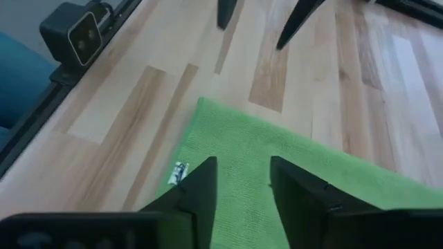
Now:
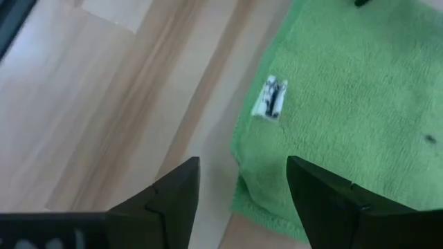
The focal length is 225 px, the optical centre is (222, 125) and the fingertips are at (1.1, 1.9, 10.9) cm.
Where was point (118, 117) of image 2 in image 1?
[86, 196]
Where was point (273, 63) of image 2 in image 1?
[180, 155]
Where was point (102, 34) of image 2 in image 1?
[79, 147]
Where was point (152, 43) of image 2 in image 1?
[106, 156]
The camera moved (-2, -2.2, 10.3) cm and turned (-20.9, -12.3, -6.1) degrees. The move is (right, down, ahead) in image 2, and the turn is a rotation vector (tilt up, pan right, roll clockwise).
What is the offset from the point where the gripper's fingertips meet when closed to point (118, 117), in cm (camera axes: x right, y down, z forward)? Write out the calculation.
Same point in image 1: (86, 196)
Lens distortion: small, but there's too little parallax to triangulate reliably
Depth ≈ 11.6 cm
Right of the camera = (x - centre x) * depth / focal length = (118 - 222) * 11.6 / 225 = -5.4 cm
Down from the camera = (y - centre y) * depth / focal length = (117 - 125) * 11.6 / 225 = -0.4 cm
Offset = (right, down, depth) - fingertips = (-5.4, -0.4, 11.6) - (1.1, 1.9, 10.9) = (-6.5, -2.3, 0.7) cm
Between the fingers? no
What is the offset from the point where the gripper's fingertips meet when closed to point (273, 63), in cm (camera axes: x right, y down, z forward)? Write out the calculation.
Same point in image 1: (180, 155)
Lens distortion: small
Corrected for the turn = (180, 155) rotated by (20.9, 12.3, 6.1) degrees = (230, 70)
Shift in x = 230 - 273 = -43 px
Pixels from centre = 230 - 222 = 8 px
Depth = (focal length * move right - pixels from centre * move ahead) / shift = (225 * (-2) - 8 * 10.3) / (-43) = (-450 - 82.4) / (-43) = -532.4 / (-43) = 12.4 cm
Right of the camera = (x - centre x) * depth / focal length = (273 - 222) * 12.4 / 225 = 2.8 cm
Down from the camera = (y - centre y) * depth / focal length = (63 - 125) * 12.4 / 225 = -3.4 cm
Offset = (right, down, depth) - fingertips = (2.8, -3.4, 12.4) - (1.1, 1.9, 10.9) = (1.7, -5.3, 1.5) cm
Between the fingers? no
